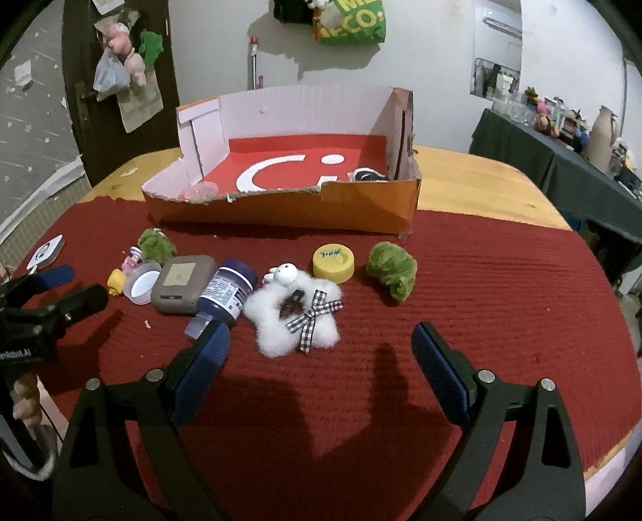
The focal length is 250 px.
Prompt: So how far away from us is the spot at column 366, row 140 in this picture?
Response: About 33.9 centimetres.

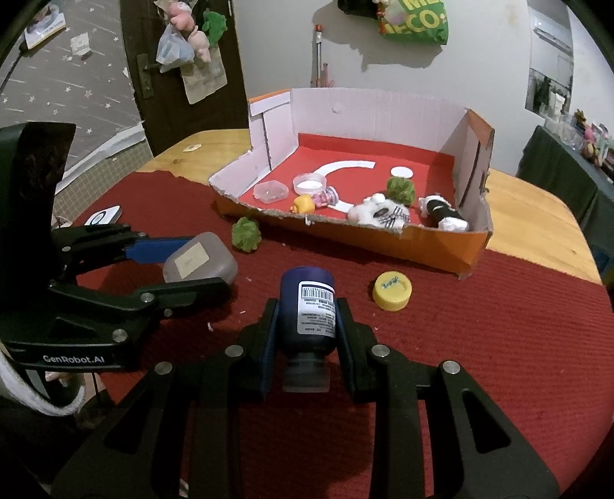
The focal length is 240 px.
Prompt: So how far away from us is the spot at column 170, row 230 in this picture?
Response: About 26.5 centimetres.

